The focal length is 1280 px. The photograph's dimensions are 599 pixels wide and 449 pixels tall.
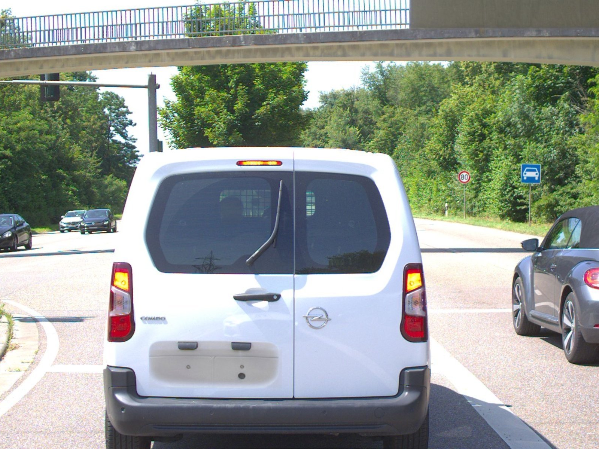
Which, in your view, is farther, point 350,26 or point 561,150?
point 561,150

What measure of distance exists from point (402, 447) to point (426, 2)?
30029 millimetres

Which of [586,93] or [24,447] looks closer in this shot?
[24,447]

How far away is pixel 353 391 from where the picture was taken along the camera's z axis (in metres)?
6.62

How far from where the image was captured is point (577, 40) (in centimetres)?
3557

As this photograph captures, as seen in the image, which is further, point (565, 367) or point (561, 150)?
point (561, 150)

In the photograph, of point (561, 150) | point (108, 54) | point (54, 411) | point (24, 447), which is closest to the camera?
point (24, 447)

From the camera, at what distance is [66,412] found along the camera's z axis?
359 inches

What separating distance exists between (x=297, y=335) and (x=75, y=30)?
3722cm

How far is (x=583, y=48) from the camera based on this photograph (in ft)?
117

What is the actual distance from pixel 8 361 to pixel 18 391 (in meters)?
1.93

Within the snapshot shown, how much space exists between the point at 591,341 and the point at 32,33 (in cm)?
3402

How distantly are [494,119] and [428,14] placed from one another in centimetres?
3595

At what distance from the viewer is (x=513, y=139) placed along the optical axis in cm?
6304

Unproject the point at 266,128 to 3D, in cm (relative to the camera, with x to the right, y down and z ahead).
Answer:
(-123, -359, 4823)

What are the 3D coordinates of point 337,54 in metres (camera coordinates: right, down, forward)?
(1.10, -4.94, 37.59)

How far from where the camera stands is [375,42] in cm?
3724

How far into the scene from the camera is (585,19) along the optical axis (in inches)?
1366

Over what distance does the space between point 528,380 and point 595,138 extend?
4462 centimetres

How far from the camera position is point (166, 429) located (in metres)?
6.54

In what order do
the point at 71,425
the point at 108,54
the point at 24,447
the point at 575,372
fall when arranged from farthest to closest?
the point at 108,54 > the point at 575,372 > the point at 71,425 > the point at 24,447

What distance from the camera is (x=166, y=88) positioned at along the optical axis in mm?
41896

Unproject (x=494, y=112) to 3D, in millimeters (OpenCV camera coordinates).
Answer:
(10882, -6229, 71415)
